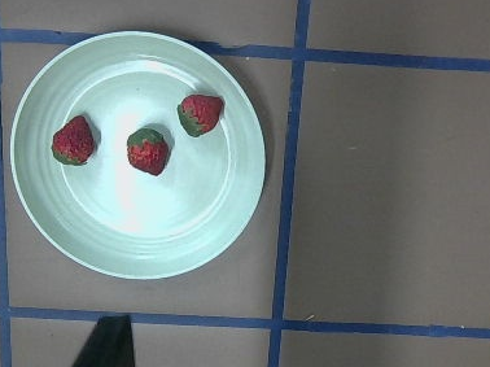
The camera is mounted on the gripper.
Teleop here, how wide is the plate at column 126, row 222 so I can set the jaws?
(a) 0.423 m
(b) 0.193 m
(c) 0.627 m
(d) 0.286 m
(b) 0.193 m
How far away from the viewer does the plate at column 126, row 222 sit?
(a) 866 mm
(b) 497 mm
(b) 497 mm
